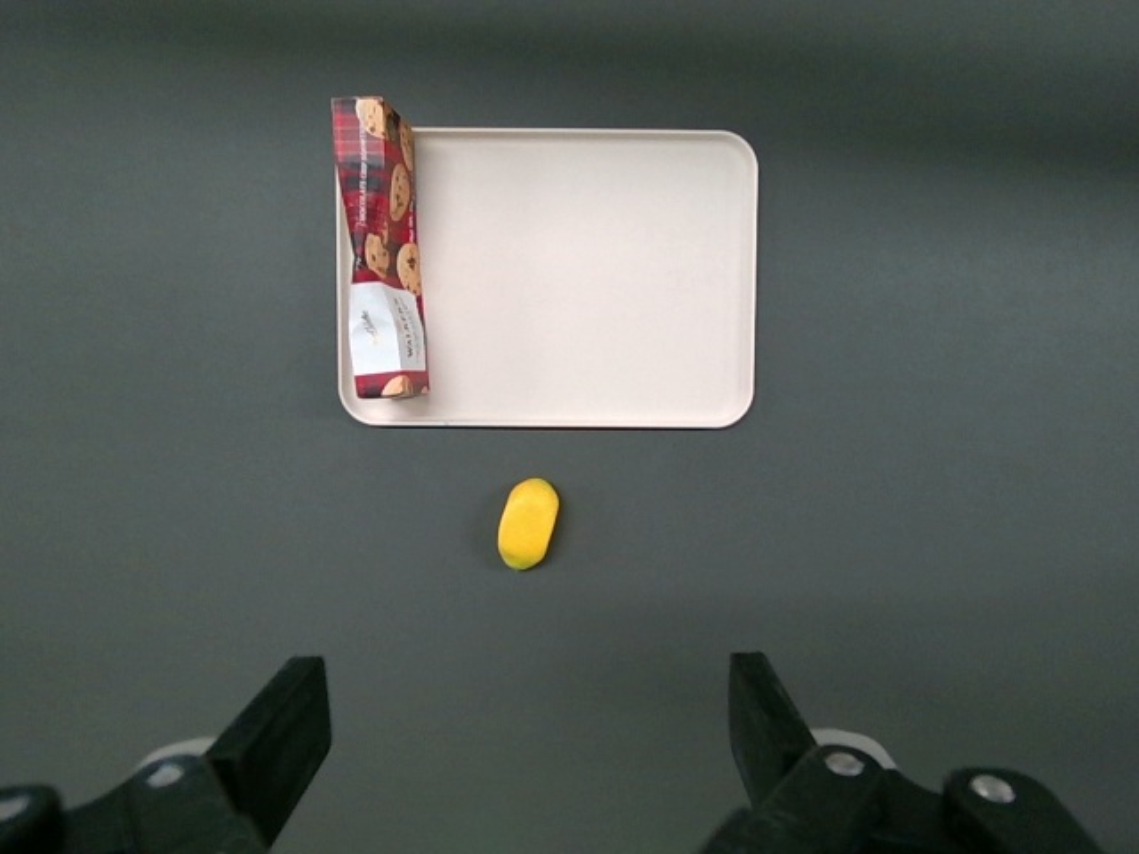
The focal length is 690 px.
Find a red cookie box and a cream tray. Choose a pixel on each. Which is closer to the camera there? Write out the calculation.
Red cookie box: at (385, 248), depth: about 56.6 cm
Cream tray: at (586, 274), depth: about 62.5 cm
Comparison: 56.6 < 62.5
Closer: red cookie box
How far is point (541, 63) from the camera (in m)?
0.616
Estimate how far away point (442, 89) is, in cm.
61.7
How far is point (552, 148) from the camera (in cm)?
61.9
